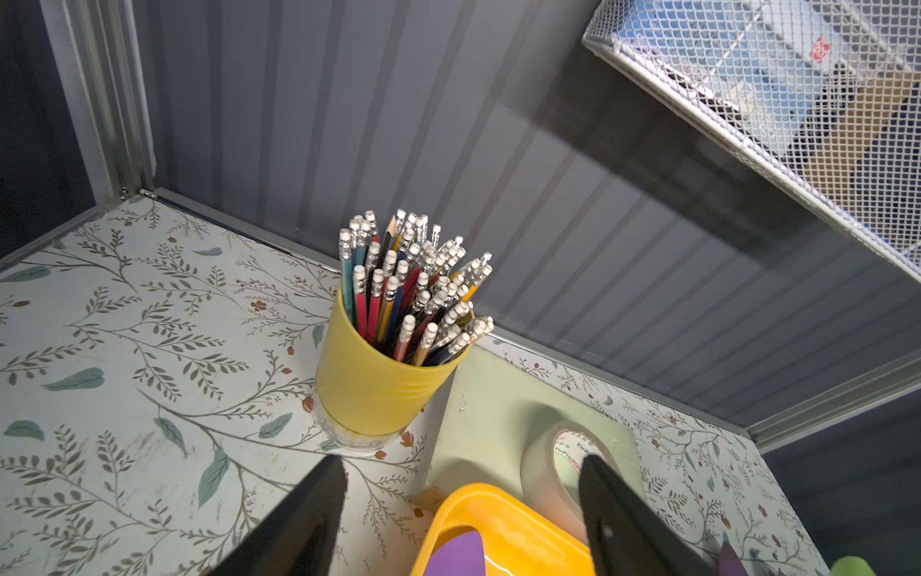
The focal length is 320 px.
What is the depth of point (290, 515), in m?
0.07
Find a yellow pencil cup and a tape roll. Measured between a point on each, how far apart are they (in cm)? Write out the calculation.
Yellow pencil cup: at (372, 390), depth ≈ 23.8 cm
Tape roll: at (551, 485), depth ≈ 30.0 cm
Offset in the image plane ≈ 18.0 cm
Depth offset = 30.0 − 23.8 = 6.2 cm
Straight-line distance = √(offset in the image plane² + depth offset²) = √(18.0² + 6.2²) = 19.0 cm
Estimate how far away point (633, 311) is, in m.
0.53
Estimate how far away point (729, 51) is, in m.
0.25
